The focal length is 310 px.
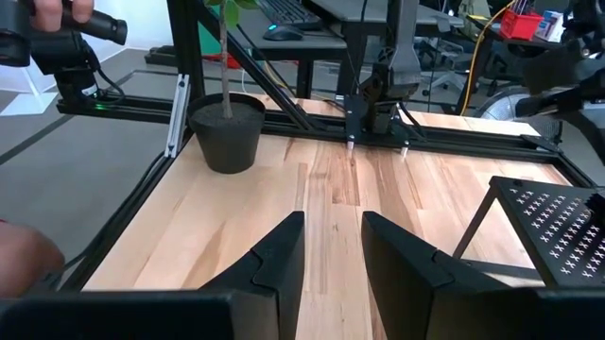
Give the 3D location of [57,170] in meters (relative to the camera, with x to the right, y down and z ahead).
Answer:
(-1.438, 0.004, 1.732)

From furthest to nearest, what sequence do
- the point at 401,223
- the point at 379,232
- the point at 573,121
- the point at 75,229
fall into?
the point at 75,229 > the point at 401,223 > the point at 573,121 > the point at 379,232

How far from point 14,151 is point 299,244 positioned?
2473 millimetres

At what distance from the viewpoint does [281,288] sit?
0.061m

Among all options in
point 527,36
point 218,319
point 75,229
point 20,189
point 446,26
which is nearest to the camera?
point 218,319

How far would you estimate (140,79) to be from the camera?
2979 mm

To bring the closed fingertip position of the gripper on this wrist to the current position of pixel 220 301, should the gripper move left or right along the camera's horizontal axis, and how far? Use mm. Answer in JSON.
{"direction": "left", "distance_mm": 20}

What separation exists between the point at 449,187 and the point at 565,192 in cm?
21.7

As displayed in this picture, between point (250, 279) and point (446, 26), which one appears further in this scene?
point (446, 26)

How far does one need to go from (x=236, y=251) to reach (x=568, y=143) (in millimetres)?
3039

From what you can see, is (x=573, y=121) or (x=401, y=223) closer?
(x=573, y=121)

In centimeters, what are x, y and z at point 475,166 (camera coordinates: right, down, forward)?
(32.3, -0.6, 58.6)

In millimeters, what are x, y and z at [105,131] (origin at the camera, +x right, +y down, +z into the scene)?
(-1398, -262, 2090)

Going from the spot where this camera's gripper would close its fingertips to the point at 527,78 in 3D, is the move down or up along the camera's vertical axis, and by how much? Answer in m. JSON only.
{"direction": "up", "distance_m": 0.103}

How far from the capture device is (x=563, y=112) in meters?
0.295

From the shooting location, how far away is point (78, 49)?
0.571 m

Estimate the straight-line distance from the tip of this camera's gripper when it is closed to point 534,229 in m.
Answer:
0.246

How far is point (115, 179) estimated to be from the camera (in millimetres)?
1704

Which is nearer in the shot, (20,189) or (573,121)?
(573,121)

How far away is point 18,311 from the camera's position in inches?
1.36

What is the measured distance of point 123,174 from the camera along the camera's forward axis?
1746mm

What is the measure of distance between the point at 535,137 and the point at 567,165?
0.099 metres

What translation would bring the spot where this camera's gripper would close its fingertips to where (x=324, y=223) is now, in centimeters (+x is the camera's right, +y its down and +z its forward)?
(1.3, 5.8, 33.0)

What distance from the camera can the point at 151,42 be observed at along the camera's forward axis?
11.911ft

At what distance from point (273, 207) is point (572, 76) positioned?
1.194 feet

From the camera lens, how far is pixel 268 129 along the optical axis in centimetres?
62.1

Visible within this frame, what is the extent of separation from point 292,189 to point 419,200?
0.206 meters
